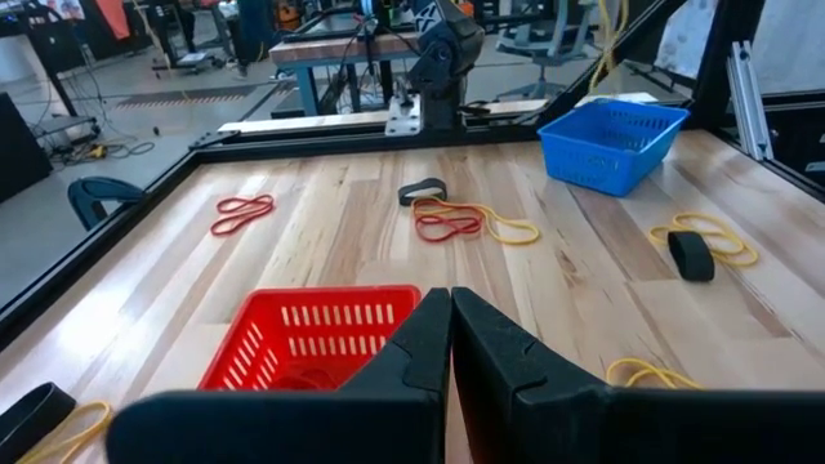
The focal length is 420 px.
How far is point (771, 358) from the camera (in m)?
0.264
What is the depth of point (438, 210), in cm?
45.0
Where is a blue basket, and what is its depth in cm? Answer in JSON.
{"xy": [602, 165], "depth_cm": 43.1}
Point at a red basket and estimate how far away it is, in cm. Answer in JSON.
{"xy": [307, 334], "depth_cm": 28.1}
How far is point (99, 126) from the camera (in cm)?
367.5
